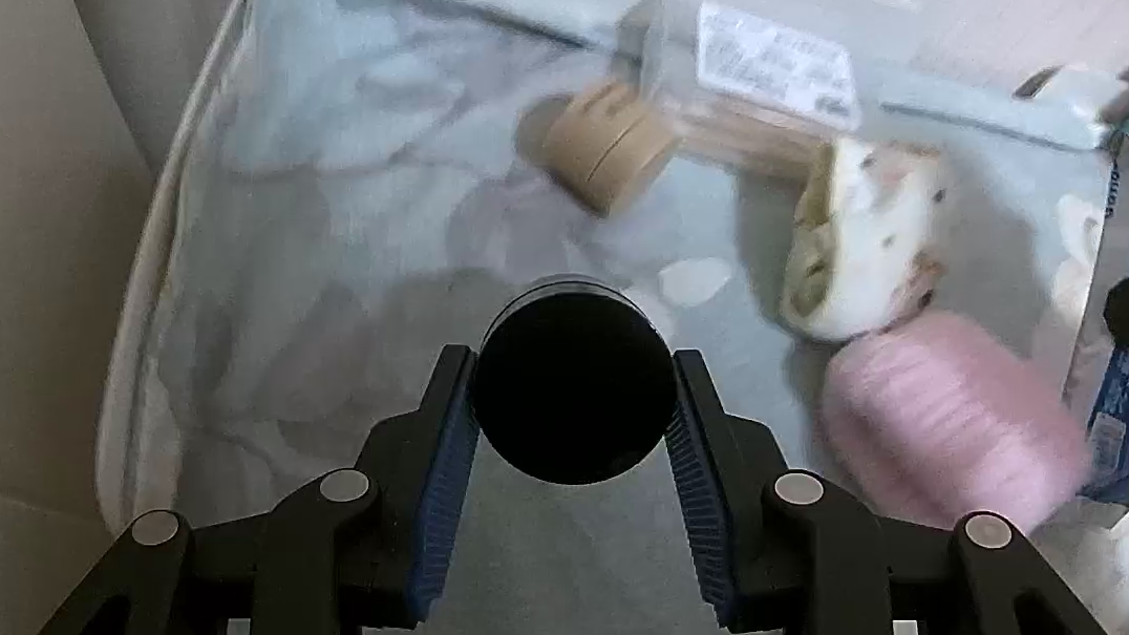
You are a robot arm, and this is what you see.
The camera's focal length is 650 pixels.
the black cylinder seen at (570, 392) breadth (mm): 37
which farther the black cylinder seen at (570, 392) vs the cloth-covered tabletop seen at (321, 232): cloth-covered tabletop
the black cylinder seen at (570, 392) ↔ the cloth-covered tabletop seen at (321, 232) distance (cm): 12.3
